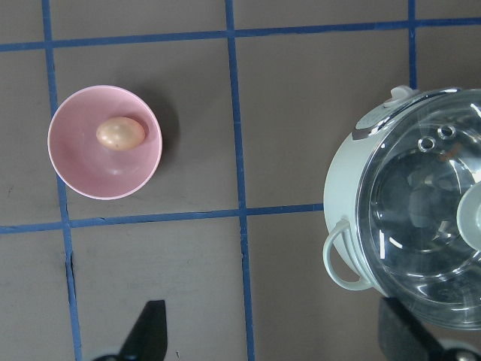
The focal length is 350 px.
<question>Does steering the gripper right carry it toward the egg?</question>
<answer>No</answer>
<question>Toward which side of the image, left or right, must the pot near (403, 188) move to be horizontally centred?</question>
<answer>left</answer>
<question>Does the pink bowl near (98, 172) have to shift right or left so it's in the horizontal middle of the photo?</question>
<answer>right</answer>
